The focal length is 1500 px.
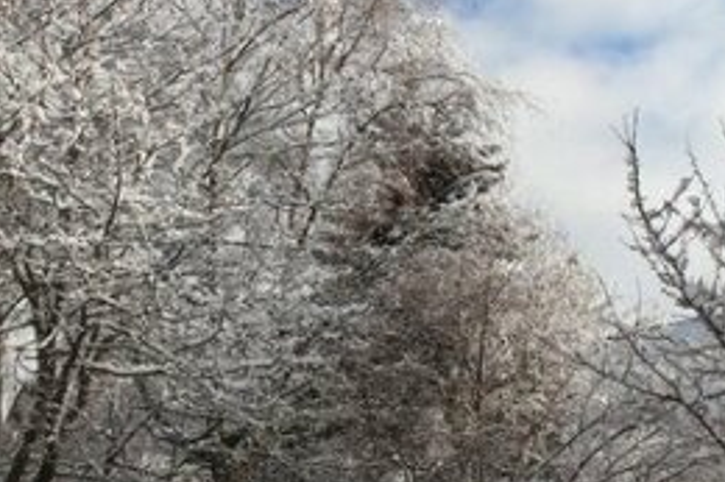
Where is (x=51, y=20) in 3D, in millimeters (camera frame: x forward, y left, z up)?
(12780, 2642, 1868)

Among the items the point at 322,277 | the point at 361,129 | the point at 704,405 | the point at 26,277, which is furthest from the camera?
the point at 361,129

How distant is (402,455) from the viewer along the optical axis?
16159mm

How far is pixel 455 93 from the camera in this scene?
702 inches

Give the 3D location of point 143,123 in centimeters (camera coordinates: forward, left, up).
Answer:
(1243, 181, 97)

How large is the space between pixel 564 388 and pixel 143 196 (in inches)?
246

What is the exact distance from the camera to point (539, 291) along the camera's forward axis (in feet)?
56.6

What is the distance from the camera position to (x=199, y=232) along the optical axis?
1256 cm

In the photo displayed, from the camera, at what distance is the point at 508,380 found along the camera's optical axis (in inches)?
653

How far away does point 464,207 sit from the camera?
717 inches

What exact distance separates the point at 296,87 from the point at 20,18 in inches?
150

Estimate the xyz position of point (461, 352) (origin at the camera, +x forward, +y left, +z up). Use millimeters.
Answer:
(16605, -1096, -1238)

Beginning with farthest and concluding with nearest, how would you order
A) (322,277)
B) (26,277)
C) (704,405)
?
(322,277), (26,277), (704,405)

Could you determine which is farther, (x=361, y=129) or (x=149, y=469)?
(x=361, y=129)

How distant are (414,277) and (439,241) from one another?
1123mm

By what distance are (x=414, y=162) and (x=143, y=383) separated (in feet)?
21.0

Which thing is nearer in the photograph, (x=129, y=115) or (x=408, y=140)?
(x=129, y=115)

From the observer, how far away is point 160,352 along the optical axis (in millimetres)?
12270

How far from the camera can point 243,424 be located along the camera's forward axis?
1320 cm

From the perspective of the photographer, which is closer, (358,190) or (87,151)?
(87,151)

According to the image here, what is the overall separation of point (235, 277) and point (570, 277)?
19.2 ft

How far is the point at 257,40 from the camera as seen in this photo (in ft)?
51.9

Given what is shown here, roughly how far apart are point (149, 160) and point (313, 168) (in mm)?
5007
